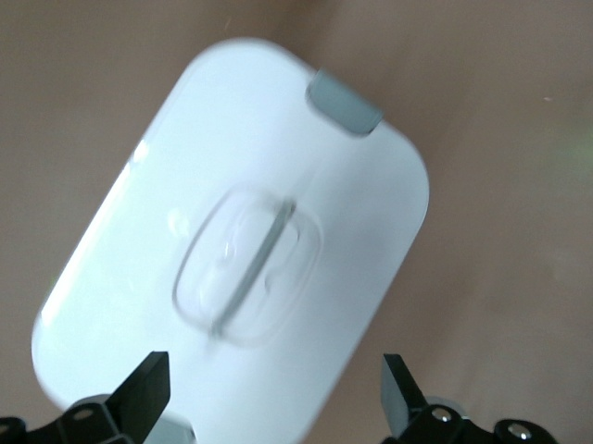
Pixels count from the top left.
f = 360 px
measured depth of the surface at <505, 400> (metres) ... 0.545
camera depth of the surface at <143, 76> (metres) ... 0.401
closer one (the surface at <286, 369>, the surface at <63, 323>) ... surface at <63, 323>
the surface at <385, 81> depth value (metres) ... 0.457
the surface at <87, 339> distance to camera (metres) ... 0.274
estimated depth of the surface at <244, 138> (metres) ... 0.282
